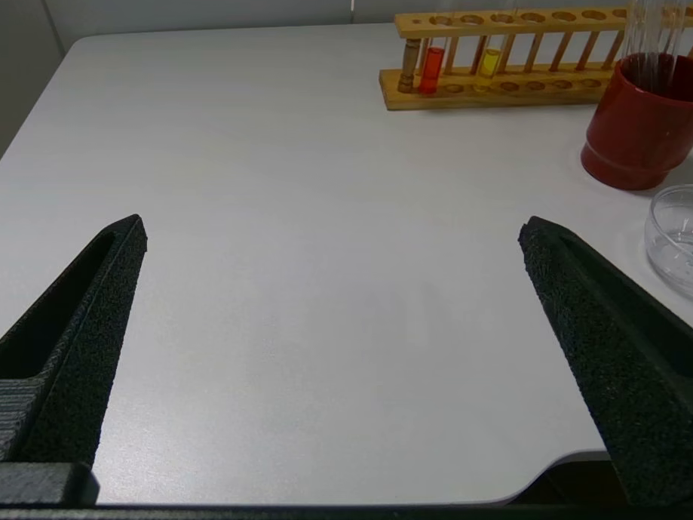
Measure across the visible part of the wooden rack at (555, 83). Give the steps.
Real size ~ 8.9 cm
Opposite edges: (501, 14), (504, 106)
Apparent size = sqrt((504 - 501)**2 + (106 - 14)**2) = 92 px
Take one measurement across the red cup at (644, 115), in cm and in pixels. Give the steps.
Real size ~ 7.9 cm
Opposite edges: (607, 87), (690, 149)
Apparent size = sqrt((690 - 607)**2 + (149 - 87)**2) = 104 px
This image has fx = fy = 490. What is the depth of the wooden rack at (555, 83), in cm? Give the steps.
Distance = focal length * real size / apparent size = 490 * 8.9 / 92 = 47.4 cm
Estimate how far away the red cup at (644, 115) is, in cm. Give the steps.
Distance = focal length * real size / apparent size = 490 * 7.9 / 104 = 37.2 cm
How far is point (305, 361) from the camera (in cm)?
32.0
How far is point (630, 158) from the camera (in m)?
0.394
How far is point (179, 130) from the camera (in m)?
0.494
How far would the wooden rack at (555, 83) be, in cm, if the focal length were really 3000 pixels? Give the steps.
Distance = focal length * real size / apparent size = 3000 * 8.9 / 92 = 290.2 cm
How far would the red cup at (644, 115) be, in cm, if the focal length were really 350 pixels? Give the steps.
Distance = focal length * real size / apparent size = 350 * 7.9 / 104 = 26.6 cm
